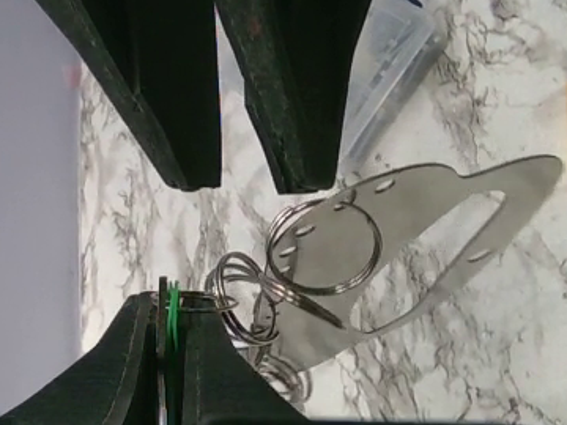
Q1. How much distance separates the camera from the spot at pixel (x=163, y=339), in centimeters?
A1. Its depth is about 11.9 centimeters.

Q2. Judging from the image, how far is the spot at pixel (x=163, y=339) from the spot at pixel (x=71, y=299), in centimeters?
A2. Just about 69.5 centimeters.

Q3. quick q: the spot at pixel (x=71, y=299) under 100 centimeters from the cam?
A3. yes

